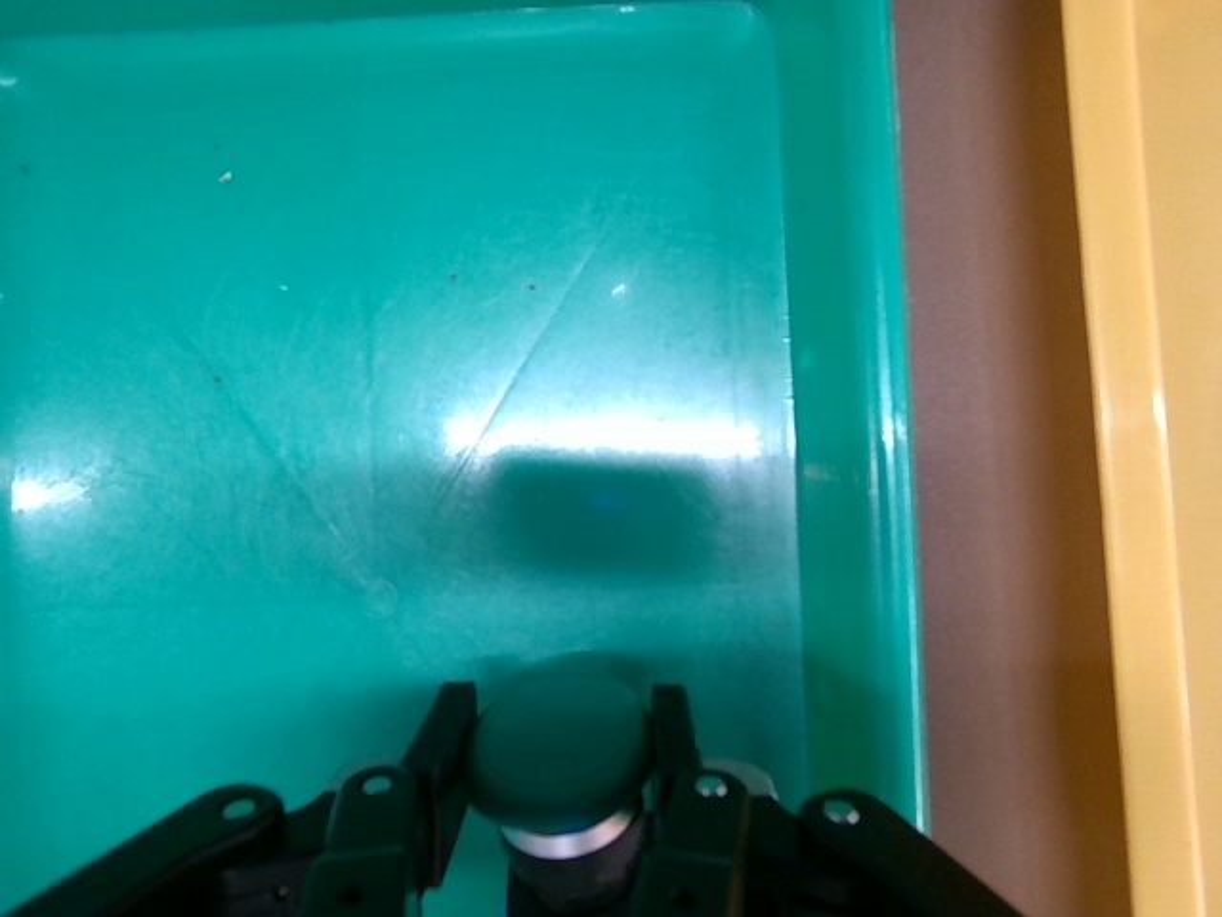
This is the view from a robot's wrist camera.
Please determine how far apart the green button at (x=558, y=763) and the green tray at (x=451, y=339) are. 10.6 cm
What does the green button measure across? 3.2 cm
Of the green button and the green tray, which has the smaller depth? the green button
